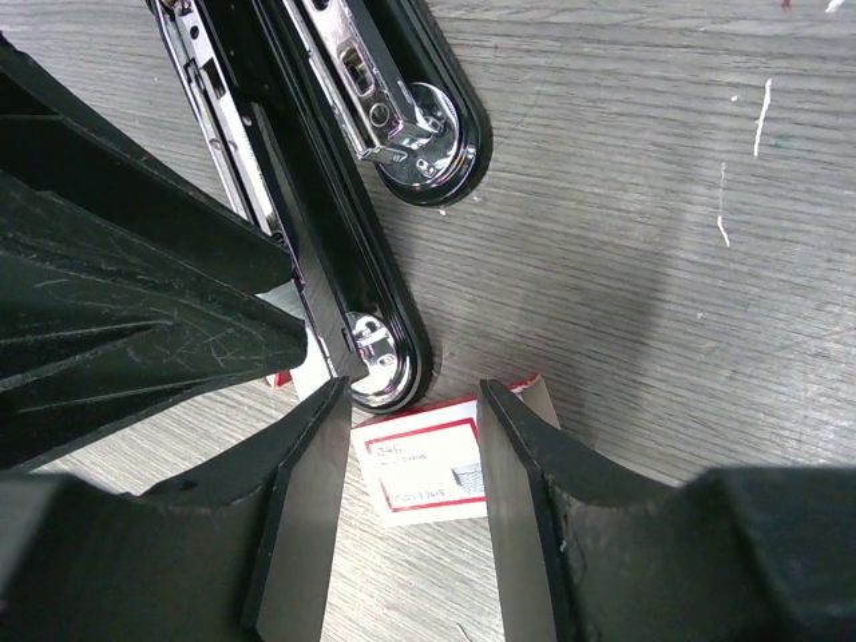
finger-to-red-and-white box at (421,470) gap: 35 mm
